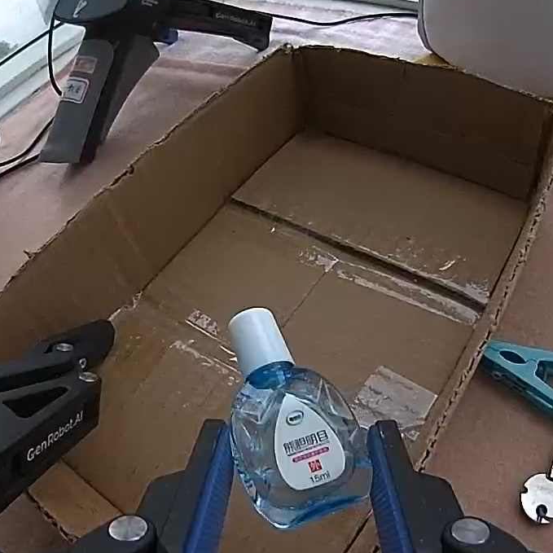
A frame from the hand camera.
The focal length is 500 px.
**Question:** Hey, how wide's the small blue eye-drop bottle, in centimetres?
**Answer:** Around 2.8 centimeters across.

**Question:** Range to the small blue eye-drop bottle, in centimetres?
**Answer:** Approximately 11.0 centimeters.

